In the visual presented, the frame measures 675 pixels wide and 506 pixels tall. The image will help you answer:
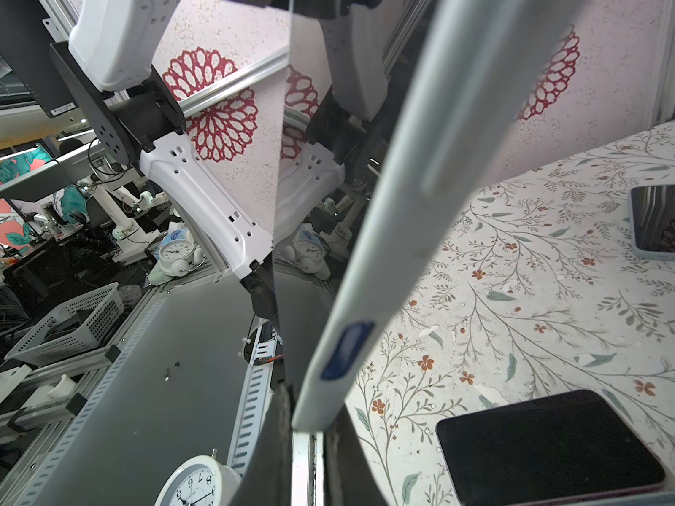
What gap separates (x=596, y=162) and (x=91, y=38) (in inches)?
30.54

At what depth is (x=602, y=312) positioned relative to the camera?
13.74 inches

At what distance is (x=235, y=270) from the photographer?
0.370 metres

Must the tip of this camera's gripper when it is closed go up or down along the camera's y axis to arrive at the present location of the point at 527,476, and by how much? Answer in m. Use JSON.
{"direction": "down", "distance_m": 0.127}

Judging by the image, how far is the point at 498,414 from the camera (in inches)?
11.68

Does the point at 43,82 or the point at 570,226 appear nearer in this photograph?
the point at 570,226

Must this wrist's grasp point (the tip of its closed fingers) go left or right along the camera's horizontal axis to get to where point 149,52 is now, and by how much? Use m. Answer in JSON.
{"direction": "left", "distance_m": 0.185}

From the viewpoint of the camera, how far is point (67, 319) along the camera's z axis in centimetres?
103.0

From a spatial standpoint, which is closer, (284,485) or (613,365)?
(284,485)

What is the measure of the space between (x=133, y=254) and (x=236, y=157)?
775 mm

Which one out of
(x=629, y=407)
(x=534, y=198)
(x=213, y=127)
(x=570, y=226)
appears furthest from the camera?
(x=213, y=127)

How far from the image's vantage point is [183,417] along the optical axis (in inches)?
16.36

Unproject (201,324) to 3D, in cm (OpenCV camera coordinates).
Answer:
(-29.5, 14.4, 58.6)

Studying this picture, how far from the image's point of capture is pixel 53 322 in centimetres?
101.5

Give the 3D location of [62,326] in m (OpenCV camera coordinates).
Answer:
(-1.075, 0.269, 1.006)

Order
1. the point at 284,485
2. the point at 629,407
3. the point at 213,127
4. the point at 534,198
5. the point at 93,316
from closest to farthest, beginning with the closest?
1. the point at 284,485
2. the point at 629,407
3. the point at 534,198
4. the point at 213,127
5. the point at 93,316

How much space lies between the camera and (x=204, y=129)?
595 millimetres

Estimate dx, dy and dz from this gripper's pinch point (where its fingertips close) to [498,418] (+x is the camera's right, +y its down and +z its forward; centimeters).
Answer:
(16.4, 10.1, 19.9)

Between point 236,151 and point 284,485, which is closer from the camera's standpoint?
point 284,485

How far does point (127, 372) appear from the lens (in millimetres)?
547

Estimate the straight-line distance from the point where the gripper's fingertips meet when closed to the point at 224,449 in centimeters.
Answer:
34.9

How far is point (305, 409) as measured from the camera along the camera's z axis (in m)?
0.074

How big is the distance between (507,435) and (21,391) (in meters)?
0.991

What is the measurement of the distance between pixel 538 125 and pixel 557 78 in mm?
83

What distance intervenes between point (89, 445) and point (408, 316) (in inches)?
21.68

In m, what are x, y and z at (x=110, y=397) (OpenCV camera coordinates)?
(-0.434, 0.257, 0.503)

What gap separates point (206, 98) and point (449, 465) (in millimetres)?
664
